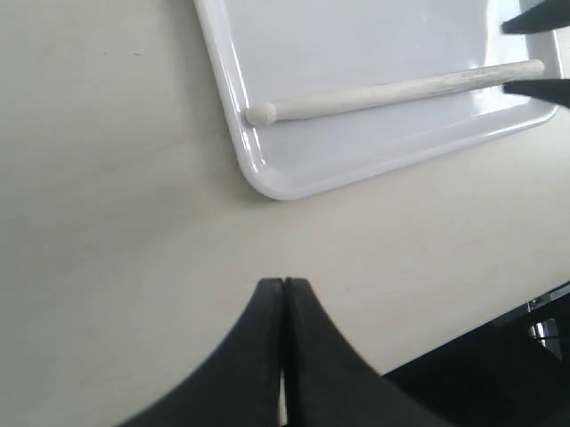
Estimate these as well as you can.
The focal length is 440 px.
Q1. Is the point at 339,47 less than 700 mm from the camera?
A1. Yes.

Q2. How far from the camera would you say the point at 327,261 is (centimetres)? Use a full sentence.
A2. Along the camera's viewing axis, the point at 327,261 is 29.4 cm out.

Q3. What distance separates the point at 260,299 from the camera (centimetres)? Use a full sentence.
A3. In this image, the depth of the point at 260,299 is roughly 10.1 cm.

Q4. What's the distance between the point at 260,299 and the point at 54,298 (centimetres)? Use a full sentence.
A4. From the point at 260,299 to the point at 54,298 it is 19.2 cm.

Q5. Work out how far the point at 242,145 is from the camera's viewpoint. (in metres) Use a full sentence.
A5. In this image, the depth of the point at 242,145 is roughly 0.267 m.

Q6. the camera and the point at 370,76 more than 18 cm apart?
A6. Yes.

